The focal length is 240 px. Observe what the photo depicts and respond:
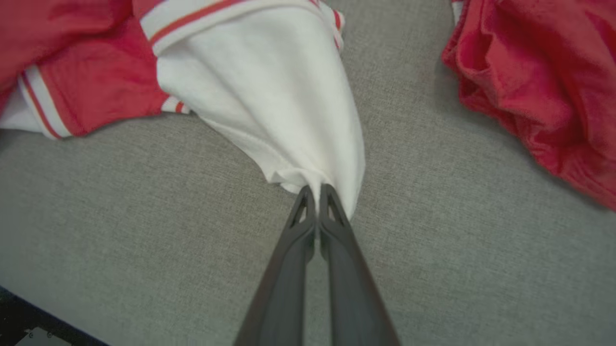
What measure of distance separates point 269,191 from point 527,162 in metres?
0.155

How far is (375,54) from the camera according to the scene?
0.149 m

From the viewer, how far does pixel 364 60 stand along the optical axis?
149mm

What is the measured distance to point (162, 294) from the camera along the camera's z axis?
5.16 inches

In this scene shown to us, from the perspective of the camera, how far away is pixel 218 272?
0.133m

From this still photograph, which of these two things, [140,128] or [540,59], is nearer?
[540,59]

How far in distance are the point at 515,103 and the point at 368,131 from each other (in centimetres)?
7.2

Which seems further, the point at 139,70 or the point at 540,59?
the point at 139,70

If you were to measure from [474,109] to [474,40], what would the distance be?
0.128 feet

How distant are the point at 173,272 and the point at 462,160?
0.586 feet

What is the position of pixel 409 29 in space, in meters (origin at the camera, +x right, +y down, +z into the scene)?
(0.066, -0.093, 0.153)

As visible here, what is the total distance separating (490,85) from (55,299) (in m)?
0.260

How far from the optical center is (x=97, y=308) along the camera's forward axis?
0.130m

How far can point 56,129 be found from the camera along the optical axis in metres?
0.140

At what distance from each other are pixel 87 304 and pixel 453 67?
25.3cm

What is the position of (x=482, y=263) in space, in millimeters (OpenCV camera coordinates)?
(99, 52, 132)

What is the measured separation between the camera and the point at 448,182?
0.449 ft

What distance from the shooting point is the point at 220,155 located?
141 millimetres

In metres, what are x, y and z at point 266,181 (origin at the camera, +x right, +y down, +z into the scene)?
(-0.024, 0.006, 0.139)

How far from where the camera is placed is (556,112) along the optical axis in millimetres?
109
